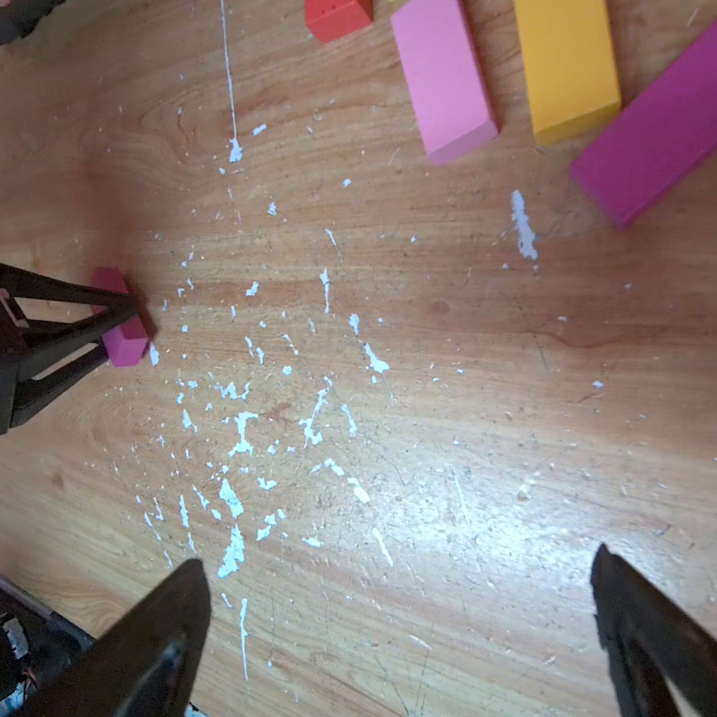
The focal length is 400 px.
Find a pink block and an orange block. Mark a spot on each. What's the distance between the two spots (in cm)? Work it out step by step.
Pink block: pixel (445, 80), depth: about 16.5 cm
Orange block: pixel (566, 67), depth: about 14.5 cm
Difference across the image: about 4.3 cm
Depth difference = 16.5 - 14.5 = 2.0 cm
Total distance = sqrt(difference across the image^2 + depth difference^2) = sqrt(4.3^2 + 2.0^2) = 4.7 cm
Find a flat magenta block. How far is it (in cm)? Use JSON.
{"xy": [684, 119], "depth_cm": 13.1}
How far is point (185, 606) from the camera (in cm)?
8.6
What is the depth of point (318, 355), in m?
0.22
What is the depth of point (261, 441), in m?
0.24
